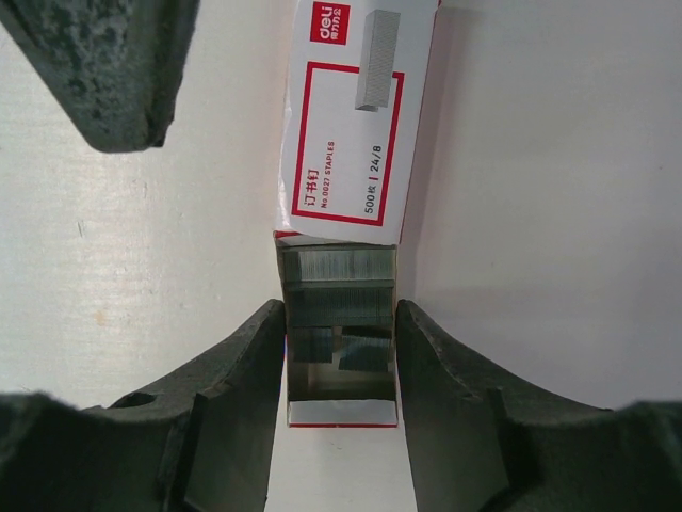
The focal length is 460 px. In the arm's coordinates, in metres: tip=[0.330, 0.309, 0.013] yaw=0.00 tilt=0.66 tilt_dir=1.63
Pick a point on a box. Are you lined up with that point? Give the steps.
Box: pixel (361, 42)
Spot straight below the gripper: (339, 309)
Error right in the picture ~ 0.006 m
Error up in the picture ~ 0.079 m
Picture right, in the arm's axes = (cos(yaw), sin(yaw)) = (cos(0.00), sin(0.00)) = (1.000, 0.000)
Picture up, in the arm's axes = (-sin(yaw), cos(yaw)) = (0.000, 1.000)
Move = error right * picture right + error up * picture up = 0.006 * (1.000, 0.000) + 0.079 * (0.000, 1.000) = (0.006, 0.079) m
Target = tip + move = (0.330, 0.309) + (0.006, 0.079) = (0.336, 0.388) m
Length of the move = sqrt(0.006**2 + 0.079**2) = 0.079 m
Lined up (within 0.02 m)? 0.079 >= 0.02, so no
